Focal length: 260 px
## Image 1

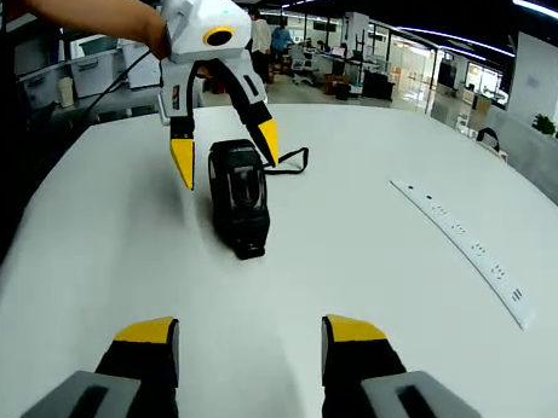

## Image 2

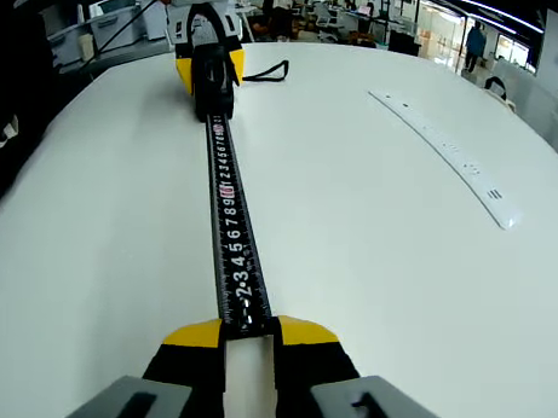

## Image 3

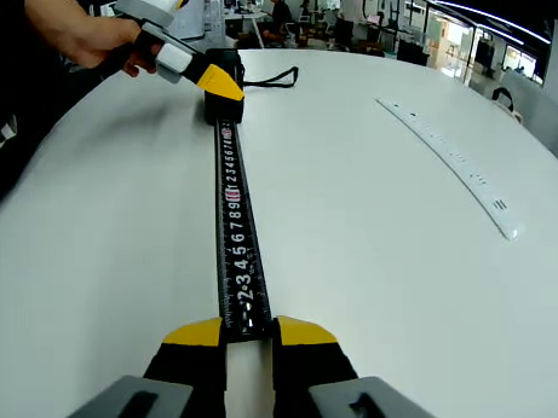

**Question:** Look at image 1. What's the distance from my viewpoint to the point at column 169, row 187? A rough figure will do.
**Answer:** 31 cm.

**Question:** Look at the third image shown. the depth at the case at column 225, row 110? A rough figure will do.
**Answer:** 26 cm.

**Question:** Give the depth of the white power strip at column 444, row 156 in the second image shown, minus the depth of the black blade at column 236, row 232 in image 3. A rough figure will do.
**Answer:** 10 cm.

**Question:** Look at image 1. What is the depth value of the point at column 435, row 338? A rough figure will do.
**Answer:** 17 cm.

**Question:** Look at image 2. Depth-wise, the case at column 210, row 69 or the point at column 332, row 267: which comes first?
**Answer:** The point at column 332, row 267.

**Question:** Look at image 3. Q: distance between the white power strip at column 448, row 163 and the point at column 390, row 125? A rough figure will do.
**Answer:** 10 cm.

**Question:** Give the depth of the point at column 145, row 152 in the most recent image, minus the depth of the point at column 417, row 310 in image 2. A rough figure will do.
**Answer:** 10 cm.

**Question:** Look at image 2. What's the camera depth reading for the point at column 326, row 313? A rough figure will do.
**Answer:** 13 cm.

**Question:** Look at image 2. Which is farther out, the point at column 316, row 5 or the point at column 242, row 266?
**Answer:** The point at column 316, row 5.

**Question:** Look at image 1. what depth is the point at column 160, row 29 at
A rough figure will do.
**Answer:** 20 cm.

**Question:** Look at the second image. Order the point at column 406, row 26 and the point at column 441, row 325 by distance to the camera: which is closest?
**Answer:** The point at column 441, row 325.

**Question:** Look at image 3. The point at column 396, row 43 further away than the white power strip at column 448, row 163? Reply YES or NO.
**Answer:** YES.

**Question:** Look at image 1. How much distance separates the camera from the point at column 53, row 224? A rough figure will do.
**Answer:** 23 cm.

